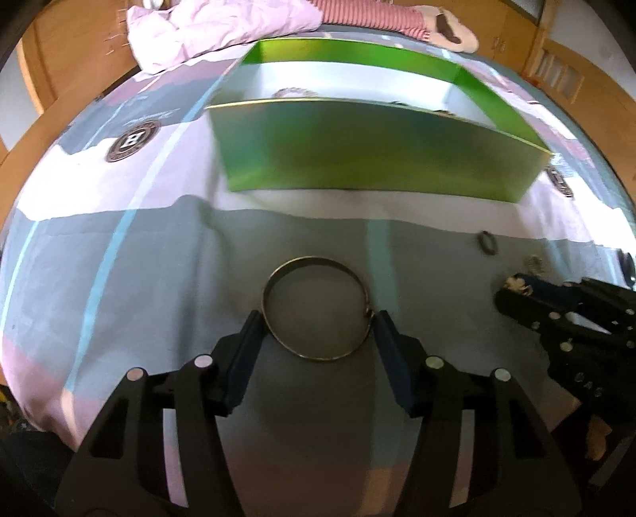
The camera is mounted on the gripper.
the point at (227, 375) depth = 71 mm
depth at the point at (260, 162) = 147 mm
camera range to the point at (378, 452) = 92 mm
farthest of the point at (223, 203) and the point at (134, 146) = the point at (134, 146)
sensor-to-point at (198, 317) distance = 121 mm
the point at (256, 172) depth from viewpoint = 154 mm
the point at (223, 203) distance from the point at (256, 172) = 33 mm
